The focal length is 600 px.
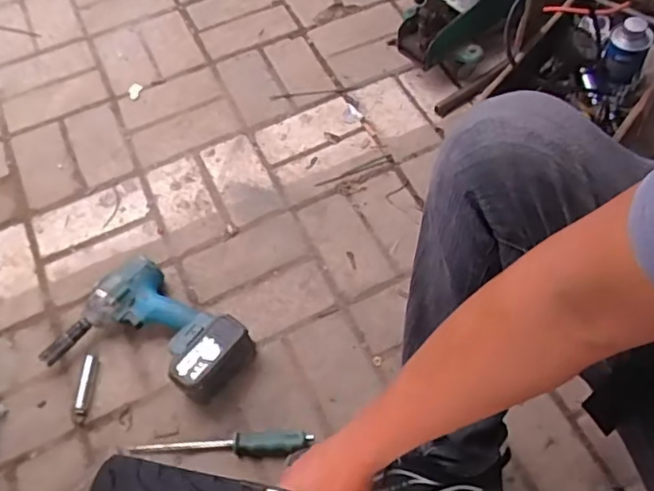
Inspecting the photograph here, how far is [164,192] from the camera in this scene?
1.044 m

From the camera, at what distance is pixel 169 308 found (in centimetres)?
88.5

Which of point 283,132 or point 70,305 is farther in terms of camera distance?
point 283,132

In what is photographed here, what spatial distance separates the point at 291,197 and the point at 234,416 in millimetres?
370

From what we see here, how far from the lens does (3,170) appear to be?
1.087 m

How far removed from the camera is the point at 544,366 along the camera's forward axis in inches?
15.61

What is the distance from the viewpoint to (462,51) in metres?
1.064

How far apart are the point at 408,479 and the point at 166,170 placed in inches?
26.54

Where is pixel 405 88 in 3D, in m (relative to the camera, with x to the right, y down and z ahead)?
(0.147, -0.292, 1.109)

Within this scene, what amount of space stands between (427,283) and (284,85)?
656mm

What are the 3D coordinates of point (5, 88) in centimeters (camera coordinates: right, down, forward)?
(-61.2, -30.1, 119.7)

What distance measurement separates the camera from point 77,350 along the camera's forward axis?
0.886 metres

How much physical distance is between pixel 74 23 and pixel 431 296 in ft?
3.357

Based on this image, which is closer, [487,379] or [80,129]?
[487,379]

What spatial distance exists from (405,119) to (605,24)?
15.99 inches

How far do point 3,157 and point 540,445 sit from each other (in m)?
1.001

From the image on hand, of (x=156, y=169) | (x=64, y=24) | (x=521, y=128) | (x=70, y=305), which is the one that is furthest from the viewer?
(x=64, y=24)

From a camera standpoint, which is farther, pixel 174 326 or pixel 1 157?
pixel 1 157

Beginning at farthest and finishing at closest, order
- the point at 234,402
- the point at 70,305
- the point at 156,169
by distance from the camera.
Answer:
the point at 156,169 → the point at 70,305 → the point at 234,402

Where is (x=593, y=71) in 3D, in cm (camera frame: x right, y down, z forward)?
(44.5, -29.1, 97.7)

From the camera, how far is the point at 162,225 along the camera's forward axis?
3.311 ft

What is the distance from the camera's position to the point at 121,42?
1228 millimetres

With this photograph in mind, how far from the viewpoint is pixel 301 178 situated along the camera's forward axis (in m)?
1.035
